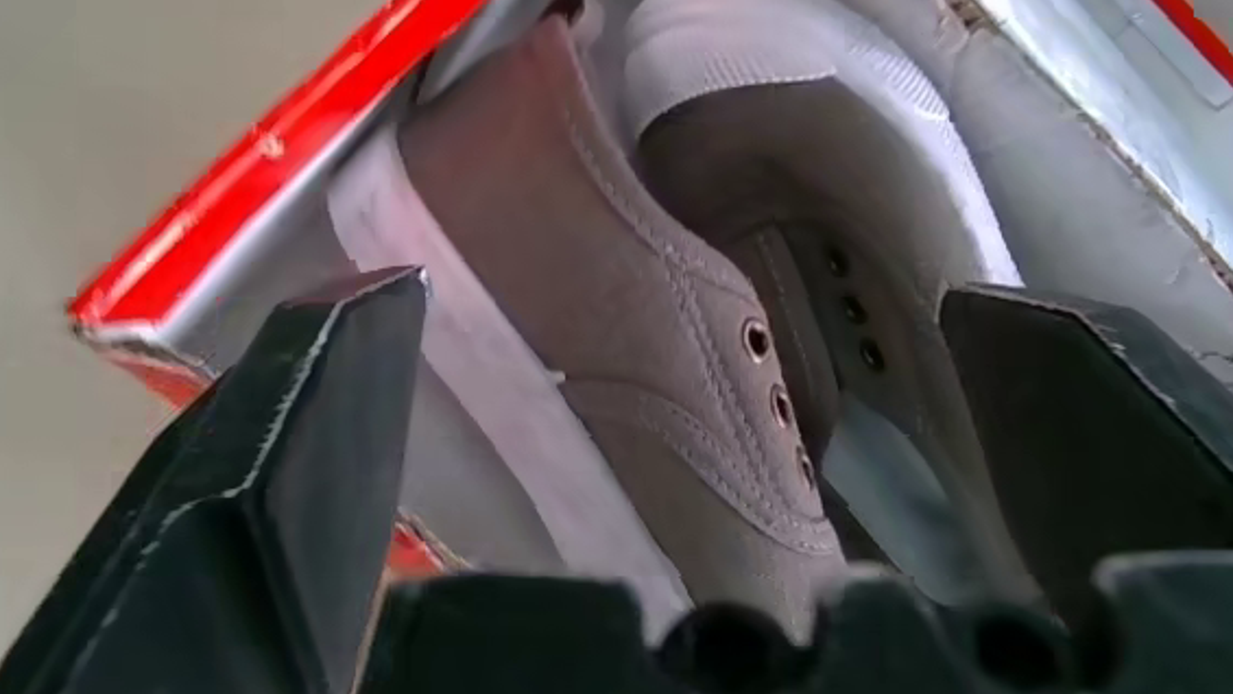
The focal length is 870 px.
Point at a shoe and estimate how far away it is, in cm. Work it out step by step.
Pixel: (651, 328)
Edges: (568, 398), (745, 278)
Size in the image = √((745 - 568)² + (398 - 278)²) = 214 px
True size ≈ 3.2 cm
Distance from the camera = focal length × true size / size in the image = 870 × 3.2 / 214 = 13.0 cm
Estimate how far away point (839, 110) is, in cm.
15.4
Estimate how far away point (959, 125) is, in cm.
16.4
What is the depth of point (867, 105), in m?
0.151
